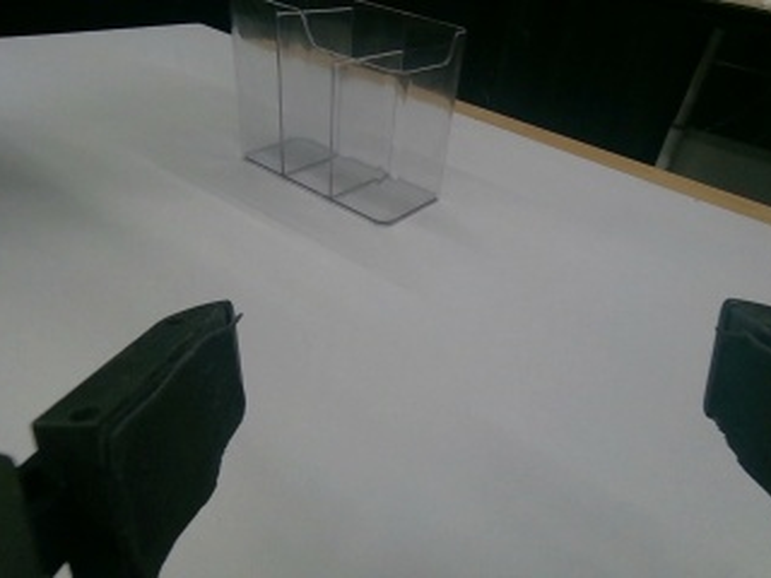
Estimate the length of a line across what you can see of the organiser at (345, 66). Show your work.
Physical size ≈ 13.3 cm
Edge pixels: (238, 91), (450, 124)
Apparent size = √((450 - 238)² + (124 - 91)²) = 215 px
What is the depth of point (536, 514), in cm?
17.0
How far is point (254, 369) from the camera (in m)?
0.20
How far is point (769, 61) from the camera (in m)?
1.42
